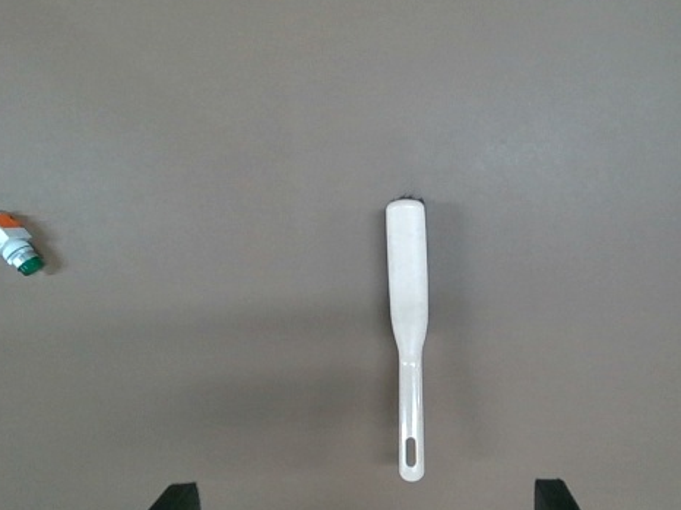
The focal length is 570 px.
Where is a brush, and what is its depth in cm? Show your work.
Location: (408, 311)
Opposite edges: (405, 199), (414, 481)
Size in the image = sqrt((414 - 405)^2 + (481 - 199)^2) = 282 px
True size: about 27.8 cm
Depth = focal length * true size / size in the image = 570 * 27.8 / 282 = 56.2 cm
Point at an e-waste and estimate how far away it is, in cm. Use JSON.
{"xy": [6, 238], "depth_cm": 59.8}
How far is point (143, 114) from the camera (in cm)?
60.5
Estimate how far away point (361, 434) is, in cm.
63.2
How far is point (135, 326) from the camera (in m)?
0.63
